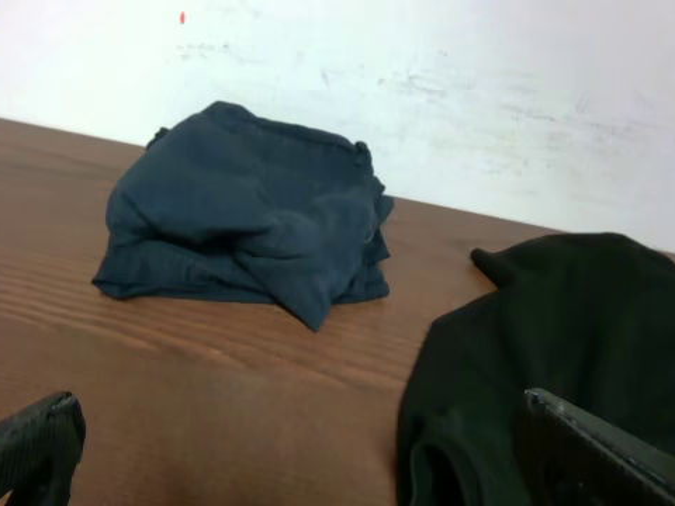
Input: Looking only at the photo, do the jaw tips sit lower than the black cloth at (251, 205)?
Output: yes
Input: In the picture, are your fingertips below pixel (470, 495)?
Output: no
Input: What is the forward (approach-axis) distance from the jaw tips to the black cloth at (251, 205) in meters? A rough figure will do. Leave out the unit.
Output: 0.26
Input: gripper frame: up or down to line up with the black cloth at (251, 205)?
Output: down
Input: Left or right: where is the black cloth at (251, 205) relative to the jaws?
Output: left
